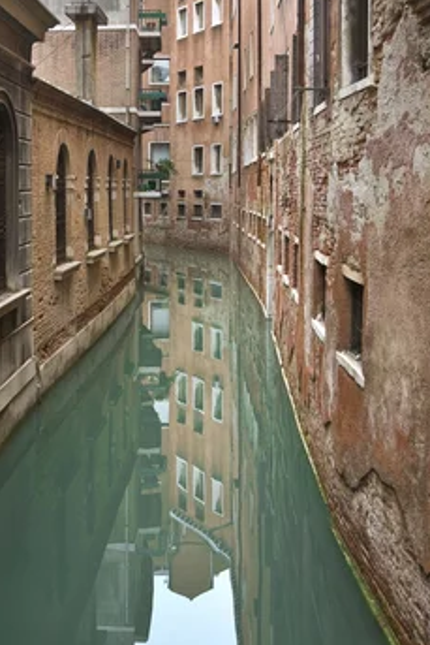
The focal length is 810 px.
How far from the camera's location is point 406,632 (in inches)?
193

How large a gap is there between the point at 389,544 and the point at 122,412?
638 cm

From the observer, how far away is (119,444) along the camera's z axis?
9977 mm

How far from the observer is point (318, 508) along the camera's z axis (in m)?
7.59

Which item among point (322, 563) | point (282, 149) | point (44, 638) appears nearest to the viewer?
point (44, 638)

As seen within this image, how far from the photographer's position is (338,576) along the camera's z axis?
20.5ft

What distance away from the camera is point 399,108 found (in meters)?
5.10

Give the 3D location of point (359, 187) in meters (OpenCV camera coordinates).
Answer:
(1.10, -1.04, 6.21)

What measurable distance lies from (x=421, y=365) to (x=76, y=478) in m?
4.84

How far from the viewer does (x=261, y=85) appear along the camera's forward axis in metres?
19.2

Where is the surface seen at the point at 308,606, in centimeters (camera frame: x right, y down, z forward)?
(65, 199, 604)

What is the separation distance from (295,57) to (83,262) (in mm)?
4856

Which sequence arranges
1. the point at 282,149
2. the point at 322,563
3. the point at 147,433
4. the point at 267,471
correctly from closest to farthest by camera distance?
the point at 322,563 → the point at 267,471 → the point at 147,433 → the point at 282,149

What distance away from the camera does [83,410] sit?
10757 mm

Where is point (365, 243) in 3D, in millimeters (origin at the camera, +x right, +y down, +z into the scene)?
(1103, -586, 6034)

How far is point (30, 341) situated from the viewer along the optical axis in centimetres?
993

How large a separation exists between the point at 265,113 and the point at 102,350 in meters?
5.80

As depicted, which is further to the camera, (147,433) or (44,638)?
(147,433)

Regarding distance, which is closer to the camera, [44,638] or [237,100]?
[44,638]

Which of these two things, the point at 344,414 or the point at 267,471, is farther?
the point at 267,471

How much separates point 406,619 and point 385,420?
3.82ft

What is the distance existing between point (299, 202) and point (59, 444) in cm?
423

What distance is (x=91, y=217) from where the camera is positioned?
586 inches
